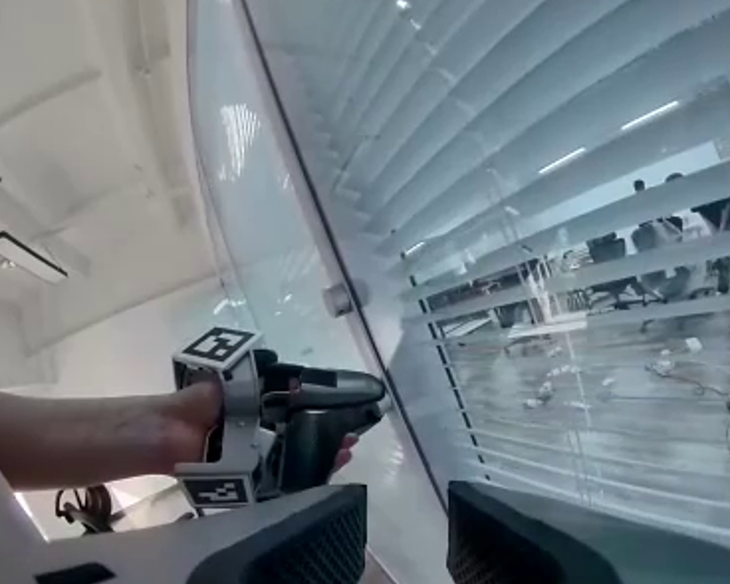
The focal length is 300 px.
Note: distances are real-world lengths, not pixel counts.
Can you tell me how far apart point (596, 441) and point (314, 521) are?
0.168 m

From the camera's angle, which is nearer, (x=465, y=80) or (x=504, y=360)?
(x=465, y=80)

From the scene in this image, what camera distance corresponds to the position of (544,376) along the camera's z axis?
0.528 feet

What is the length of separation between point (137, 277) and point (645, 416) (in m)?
4.881

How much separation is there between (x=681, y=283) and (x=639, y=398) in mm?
64

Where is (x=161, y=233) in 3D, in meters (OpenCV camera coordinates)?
(-2.651, -0.811, 3.655)

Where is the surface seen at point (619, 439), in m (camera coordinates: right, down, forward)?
(0.143, 0.081, 0.119)

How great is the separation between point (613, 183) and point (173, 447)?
0.325 meters

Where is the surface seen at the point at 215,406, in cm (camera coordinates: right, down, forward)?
(-12.4, 8.9, 22.5)

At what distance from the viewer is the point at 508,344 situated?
0.182 m

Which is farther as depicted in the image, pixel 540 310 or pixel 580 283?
pixel 540 310

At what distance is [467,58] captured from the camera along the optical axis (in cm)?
14.6

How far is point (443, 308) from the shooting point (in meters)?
0.231

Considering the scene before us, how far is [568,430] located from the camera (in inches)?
5.93

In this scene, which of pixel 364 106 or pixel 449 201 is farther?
pixel 364 106

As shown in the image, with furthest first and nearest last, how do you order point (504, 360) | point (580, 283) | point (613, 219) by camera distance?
point (504, 360) → point (580, 283) → point (613, 219)

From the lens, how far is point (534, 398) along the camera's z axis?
17.1 cm

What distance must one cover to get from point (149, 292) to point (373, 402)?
4.671m

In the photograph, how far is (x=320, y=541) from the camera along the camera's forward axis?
0.228ft

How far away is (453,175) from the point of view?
0.186 meters

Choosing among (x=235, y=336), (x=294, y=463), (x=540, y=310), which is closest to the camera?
(x=540, y=310)

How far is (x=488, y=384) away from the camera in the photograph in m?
0.207

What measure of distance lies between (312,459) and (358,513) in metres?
0.166
